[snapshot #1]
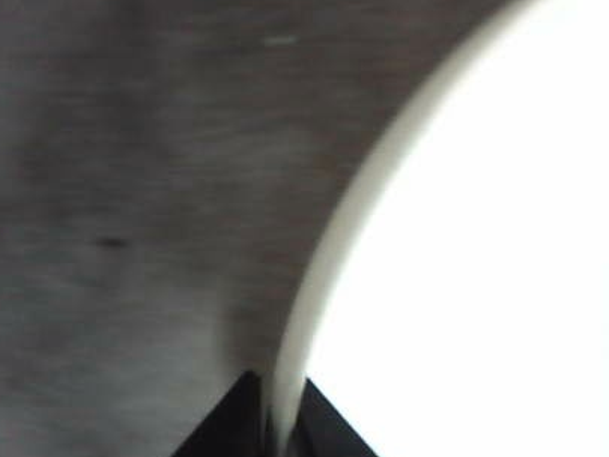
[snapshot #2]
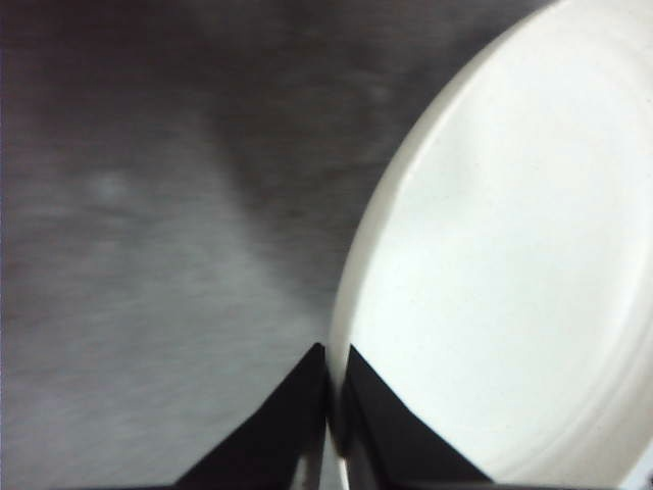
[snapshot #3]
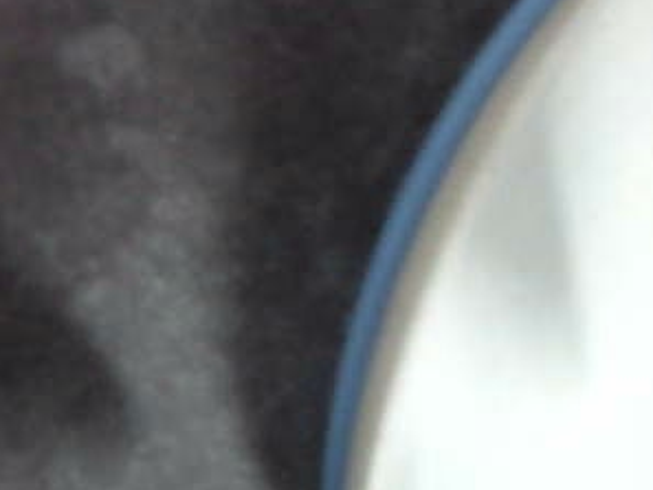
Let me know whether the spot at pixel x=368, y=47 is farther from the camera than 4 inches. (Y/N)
Y

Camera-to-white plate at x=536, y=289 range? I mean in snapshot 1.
The depth is 5.6 inches.

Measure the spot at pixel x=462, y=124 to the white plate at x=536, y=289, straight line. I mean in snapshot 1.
Around 1.6 inches, point to point.

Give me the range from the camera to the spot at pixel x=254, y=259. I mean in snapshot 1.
That's 5.5 inches.

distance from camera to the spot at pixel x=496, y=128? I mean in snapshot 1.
It's roughly 5.1 inches from the lens.

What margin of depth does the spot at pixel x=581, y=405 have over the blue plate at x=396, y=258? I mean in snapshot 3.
The gap is 1.4 inches.

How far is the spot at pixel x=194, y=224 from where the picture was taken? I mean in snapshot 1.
That's 5.2 inches.

